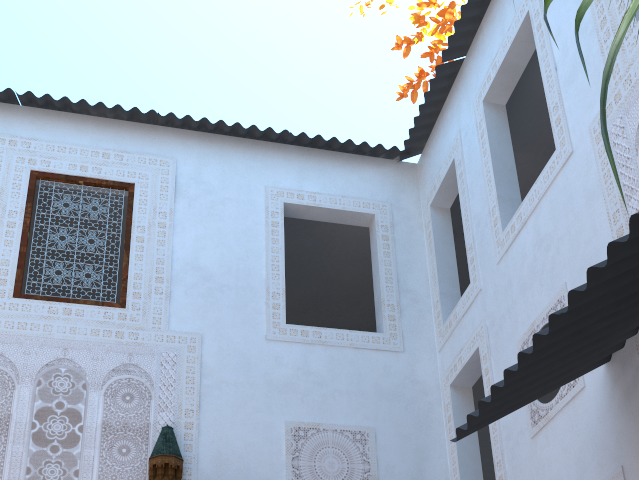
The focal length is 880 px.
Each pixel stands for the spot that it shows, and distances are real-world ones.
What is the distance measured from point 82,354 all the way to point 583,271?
9.41ft

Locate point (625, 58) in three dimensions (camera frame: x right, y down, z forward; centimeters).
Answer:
(129, -75, 389)

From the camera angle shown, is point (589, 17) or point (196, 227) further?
point (196, 227)

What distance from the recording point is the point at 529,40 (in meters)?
5.17

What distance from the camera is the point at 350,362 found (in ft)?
18.1

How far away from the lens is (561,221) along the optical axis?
4.24 metres

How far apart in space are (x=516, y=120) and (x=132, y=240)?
2773 mm

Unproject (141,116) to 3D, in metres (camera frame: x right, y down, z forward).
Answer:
(-1.20, -0.81, 6.28)

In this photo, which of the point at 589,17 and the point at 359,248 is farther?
the point at 359,248

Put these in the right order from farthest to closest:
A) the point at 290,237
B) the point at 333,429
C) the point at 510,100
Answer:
the point at 290,237
the point at 510,100
the point at 333,429

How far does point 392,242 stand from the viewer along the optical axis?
618 centimetres

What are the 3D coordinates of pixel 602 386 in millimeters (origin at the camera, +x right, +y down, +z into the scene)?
(1194, 604, 3622)

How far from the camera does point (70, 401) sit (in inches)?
194

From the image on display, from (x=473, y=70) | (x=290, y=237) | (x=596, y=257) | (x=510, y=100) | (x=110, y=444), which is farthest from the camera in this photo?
(x=290, y=237)

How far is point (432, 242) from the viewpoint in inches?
240

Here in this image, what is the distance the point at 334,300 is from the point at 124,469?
362 cm

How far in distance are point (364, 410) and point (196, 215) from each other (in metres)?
1.72

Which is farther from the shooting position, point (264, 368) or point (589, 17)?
point (264, 368)

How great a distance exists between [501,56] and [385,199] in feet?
4.75

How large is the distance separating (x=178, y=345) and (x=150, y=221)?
929 mm

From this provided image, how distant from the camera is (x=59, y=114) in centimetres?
620

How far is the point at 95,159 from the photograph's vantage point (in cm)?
603

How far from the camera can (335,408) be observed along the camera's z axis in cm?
528
